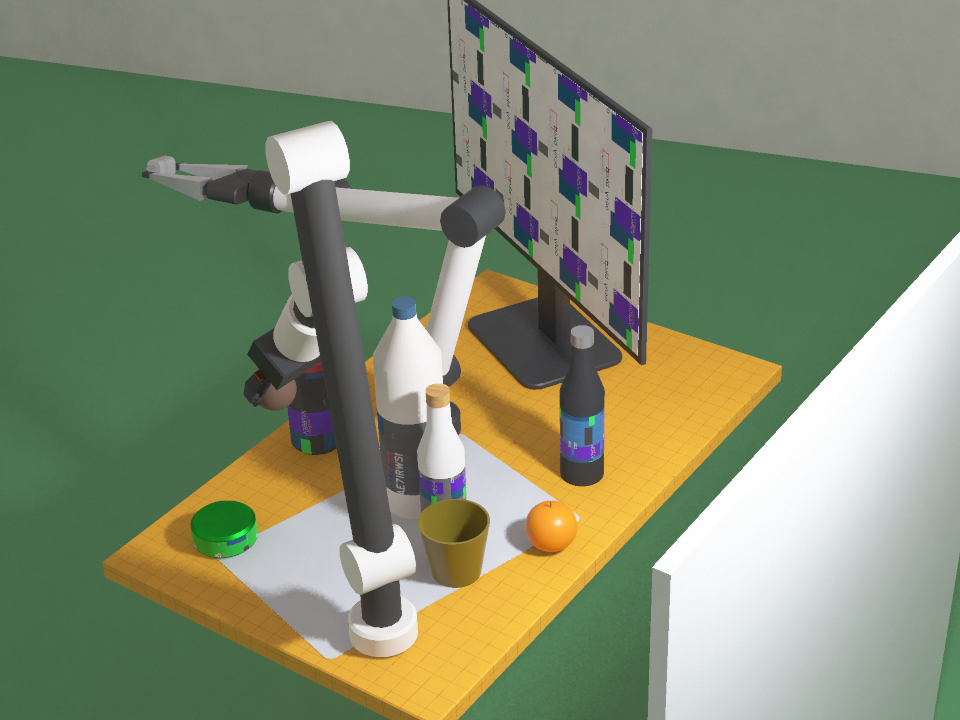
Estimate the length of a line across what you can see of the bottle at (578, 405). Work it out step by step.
Physical span ~ 5.8 cm
Edge pixels: (560, 405), (604, 405)
Span in the image = 604 - 560 = 44 px
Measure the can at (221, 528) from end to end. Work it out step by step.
Physical span ~ 8.2 cm
Edge pixels: (192, 533), (256, 524)
Span in the image = sqrt((256 - 192)**2 + (533 - 524)**2) = 65 px
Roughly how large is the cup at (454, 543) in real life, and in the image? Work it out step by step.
Physical span ~ 11.2 cm
Edge pixels: (454, 499), (454, 587)
Span in the image = 587 - 499 = 88 px
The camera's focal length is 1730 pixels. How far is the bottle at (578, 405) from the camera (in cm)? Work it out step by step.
Depth = focal length * physical span / span in the image = 1730 * 5.8 / 44 = 228.0 cm
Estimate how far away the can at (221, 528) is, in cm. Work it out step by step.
Depth = focal length * physical span / span in the image = 1730 * 8.2 / 65 = 218.2 cm
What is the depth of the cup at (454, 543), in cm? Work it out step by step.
Depth = focal length * physical span / span in the image = 1730 * 11.2 / 88 = 220.2 cm
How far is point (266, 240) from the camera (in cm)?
421.9
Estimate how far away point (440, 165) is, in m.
4.523
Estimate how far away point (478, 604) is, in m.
2.154
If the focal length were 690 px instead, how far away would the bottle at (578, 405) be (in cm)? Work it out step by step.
Depth = focal length * physical span / span in the image = 690 * 5.8 / 44 = 91.0 cm
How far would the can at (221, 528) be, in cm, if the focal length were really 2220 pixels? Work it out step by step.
Depth = focal length * physical span / span in the image = 2220 * 8.2 / 65 = 280.1 cm
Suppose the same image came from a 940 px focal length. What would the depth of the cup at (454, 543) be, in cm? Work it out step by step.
Depth = focal length * physical span / span in the image = 940 * 11.2 / 88 = 119.6 cm
